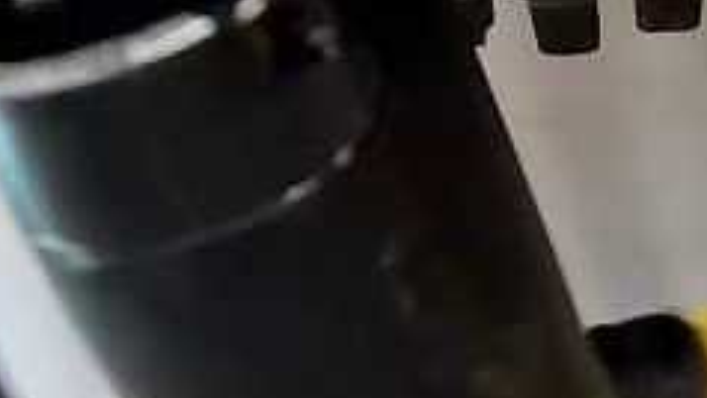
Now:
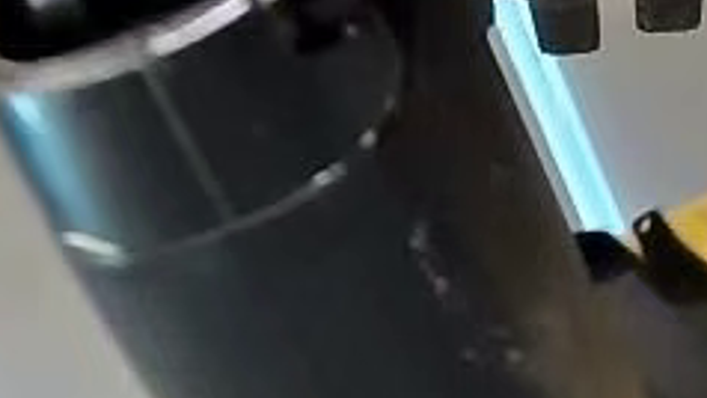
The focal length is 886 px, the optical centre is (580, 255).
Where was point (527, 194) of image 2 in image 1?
on the gripper
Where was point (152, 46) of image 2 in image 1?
on the gripper
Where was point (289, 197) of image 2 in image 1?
on the gripper
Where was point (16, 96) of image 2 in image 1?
on the gripper
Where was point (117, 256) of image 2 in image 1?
on the gripper
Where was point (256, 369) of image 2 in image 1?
on the gripper
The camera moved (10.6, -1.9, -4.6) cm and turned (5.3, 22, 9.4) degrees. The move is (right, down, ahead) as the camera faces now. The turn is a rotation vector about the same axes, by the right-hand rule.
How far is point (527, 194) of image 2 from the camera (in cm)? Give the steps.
Same point in image 1: it moves with the camera, so can't triangulate
Depth ≈ 6.9 cm
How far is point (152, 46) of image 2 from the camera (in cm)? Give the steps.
Same point in image 1: it moves with the camera, so can't triangulate
Depth ≈ 5.1 cm
